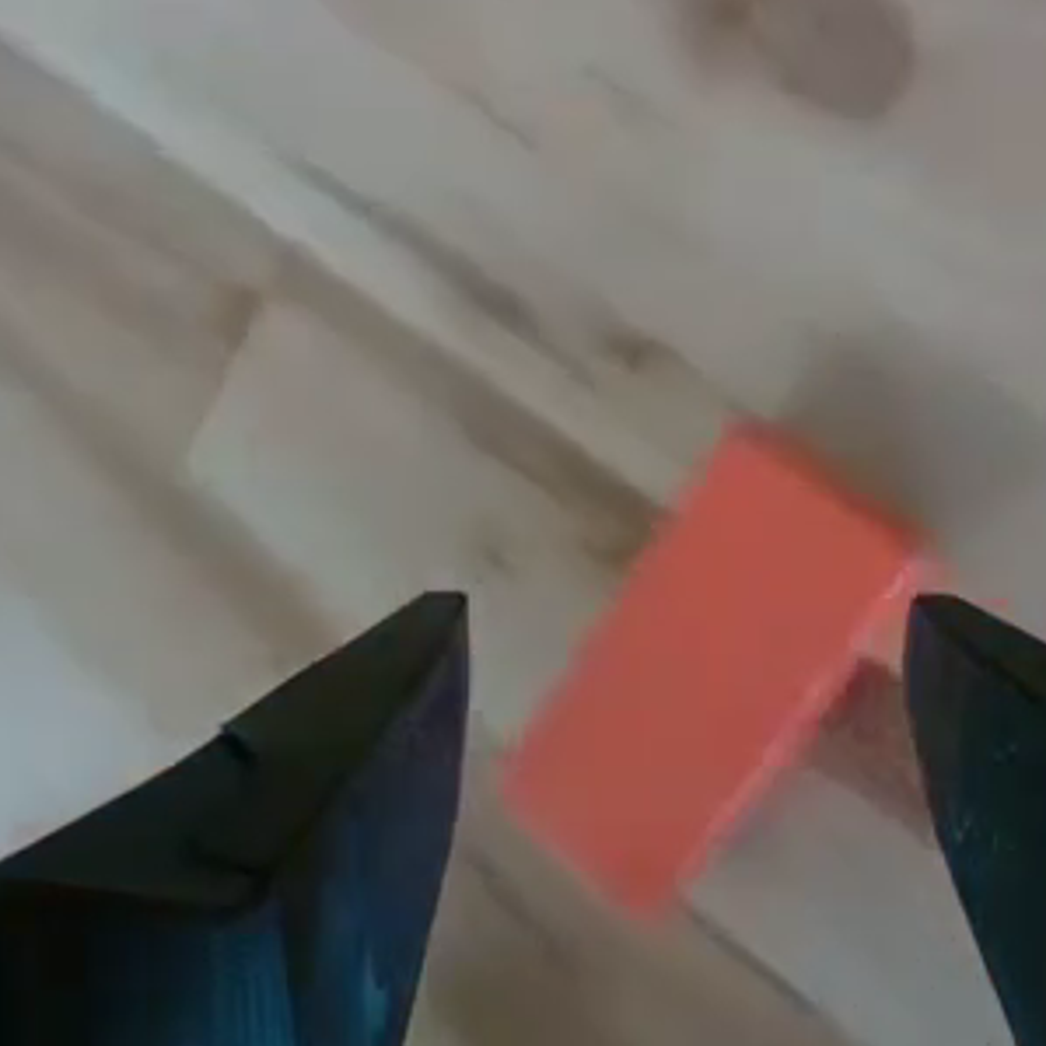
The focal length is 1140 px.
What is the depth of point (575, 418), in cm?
16.6
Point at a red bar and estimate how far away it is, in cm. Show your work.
Location: (701, 704)
Opposite edges: (574, 860), (834, 491)
Size in pixels = √((834 − 574)² + (860 − 491)²) = 451 px
Physical size ≈ 6.0 cm
Distance = focal length × physical size ÷ size in pixels = 1140 × 6.0 ÷ 451 = 15.2 cm
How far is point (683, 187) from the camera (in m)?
0.159
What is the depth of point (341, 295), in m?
0.182
